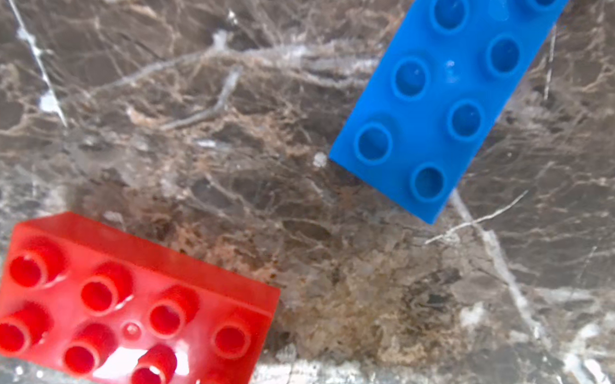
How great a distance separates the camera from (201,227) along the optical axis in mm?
114

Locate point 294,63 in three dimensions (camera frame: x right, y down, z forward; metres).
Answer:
(-0.003, -0.033, 0.109)

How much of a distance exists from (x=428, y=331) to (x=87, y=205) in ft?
0.358

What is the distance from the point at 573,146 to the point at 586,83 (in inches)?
0.70

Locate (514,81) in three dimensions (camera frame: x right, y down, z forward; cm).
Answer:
(5.2, -2.5, 8.8)

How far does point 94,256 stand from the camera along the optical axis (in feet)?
0.316

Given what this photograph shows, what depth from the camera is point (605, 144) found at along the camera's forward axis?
0.107 metres

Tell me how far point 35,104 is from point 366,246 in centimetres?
9.8

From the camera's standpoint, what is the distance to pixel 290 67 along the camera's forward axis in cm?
10.9

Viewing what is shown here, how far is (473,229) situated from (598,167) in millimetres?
44

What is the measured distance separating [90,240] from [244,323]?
1.71 inches

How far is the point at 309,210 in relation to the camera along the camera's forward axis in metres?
0.112

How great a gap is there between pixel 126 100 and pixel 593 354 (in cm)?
16.7

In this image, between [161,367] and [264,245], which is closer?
[161,367]

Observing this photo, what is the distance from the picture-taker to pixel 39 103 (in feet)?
0.369

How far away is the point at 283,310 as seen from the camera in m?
0.115

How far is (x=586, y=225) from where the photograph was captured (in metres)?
0.109

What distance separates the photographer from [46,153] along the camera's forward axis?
0.114m

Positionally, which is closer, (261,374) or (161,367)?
(161,367)

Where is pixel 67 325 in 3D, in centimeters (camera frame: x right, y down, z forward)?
(-5.9, 3.2, 9.7)
